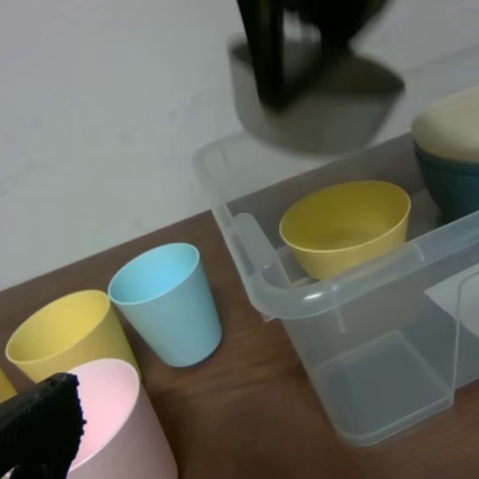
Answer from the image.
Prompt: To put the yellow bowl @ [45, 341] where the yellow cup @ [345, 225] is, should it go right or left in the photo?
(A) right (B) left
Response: A

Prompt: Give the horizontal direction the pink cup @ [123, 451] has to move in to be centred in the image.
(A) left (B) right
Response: B

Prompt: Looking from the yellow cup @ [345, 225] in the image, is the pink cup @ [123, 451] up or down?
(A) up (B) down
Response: B

